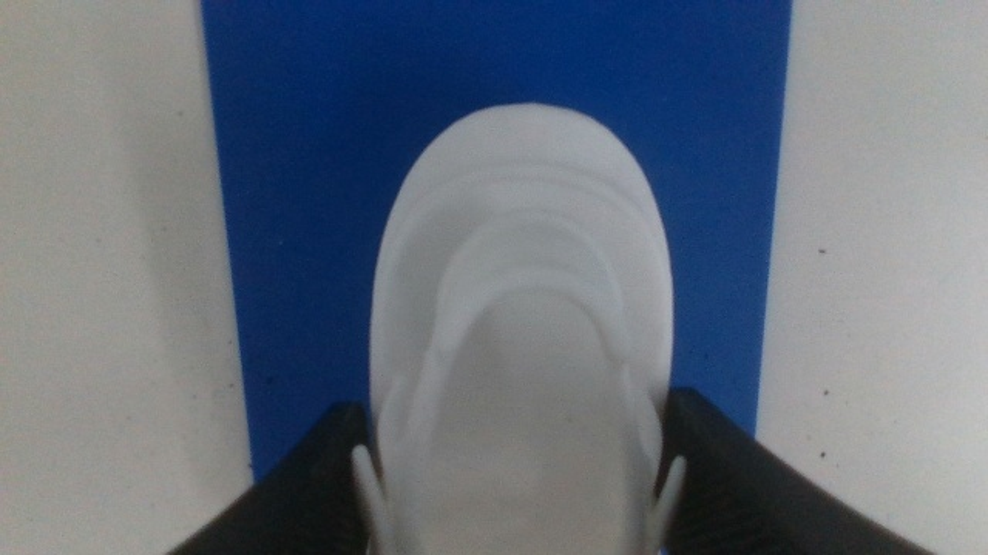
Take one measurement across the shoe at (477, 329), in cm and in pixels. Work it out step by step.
Physical size ≈ 5.7 cm
Edge pixels: (371, 329), (670, 329)
Apparent size = 670 − 371 = 299 px
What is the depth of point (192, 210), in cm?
14.2
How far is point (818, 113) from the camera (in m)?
0.137
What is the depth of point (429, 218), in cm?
12.3
